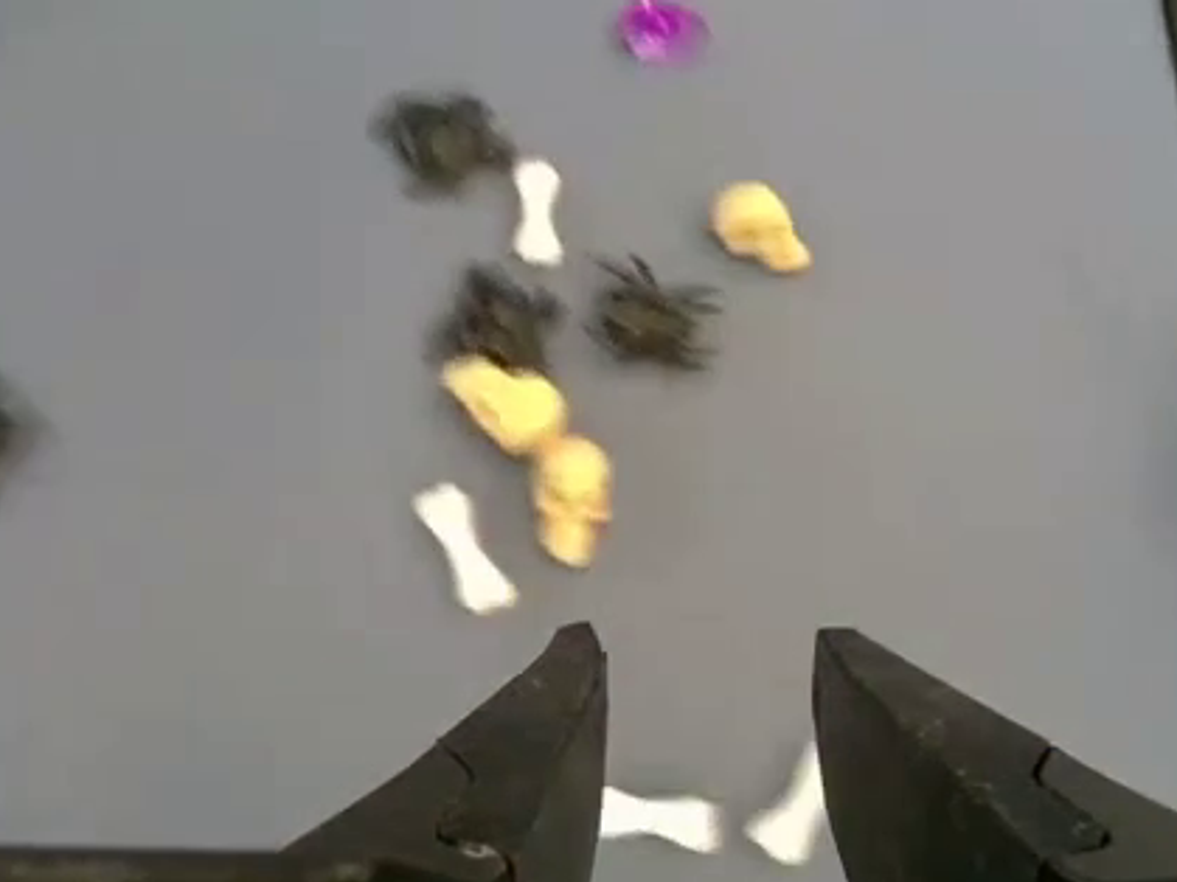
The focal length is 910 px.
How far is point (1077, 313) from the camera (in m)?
0.246
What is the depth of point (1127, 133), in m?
0.275
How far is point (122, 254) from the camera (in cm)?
18.5
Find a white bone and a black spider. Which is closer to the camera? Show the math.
White bone: at (442, 507), depth ≈ 18.0 cm
Black spider: at (650, 313), depth ≈ 20.8 cm
Depths: 18.0 < 20.8
Closer: white bone
